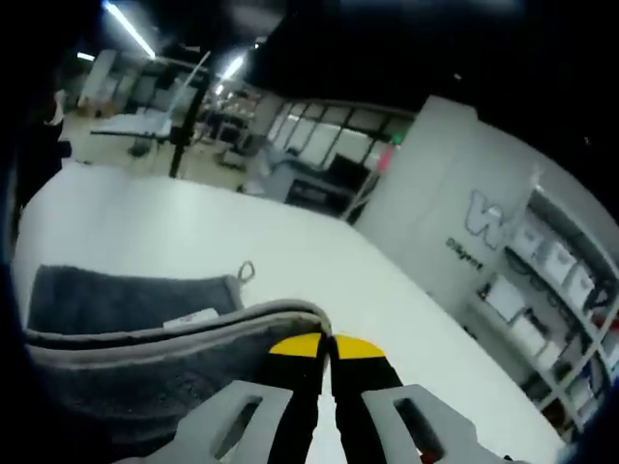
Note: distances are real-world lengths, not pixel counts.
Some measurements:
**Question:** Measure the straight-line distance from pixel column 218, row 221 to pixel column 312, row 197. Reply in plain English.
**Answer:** Roughly 2.01 m.

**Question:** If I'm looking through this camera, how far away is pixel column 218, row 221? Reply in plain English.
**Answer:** The camera is 0.42 m from pixel column 218, row 221.

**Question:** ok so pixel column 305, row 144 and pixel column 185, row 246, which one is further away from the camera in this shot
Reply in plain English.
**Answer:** It would be pixel column 305, row 144.

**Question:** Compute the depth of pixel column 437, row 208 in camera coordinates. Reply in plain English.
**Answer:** Maybe 2.18 m.

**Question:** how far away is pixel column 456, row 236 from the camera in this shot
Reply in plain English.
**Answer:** 2.02 m.

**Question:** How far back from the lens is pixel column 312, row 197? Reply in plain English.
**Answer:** 2.37 m, roughly.

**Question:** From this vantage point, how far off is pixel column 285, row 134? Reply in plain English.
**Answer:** About 5.46 m.

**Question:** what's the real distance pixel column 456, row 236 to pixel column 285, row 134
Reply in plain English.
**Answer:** Just about 5.35 m.

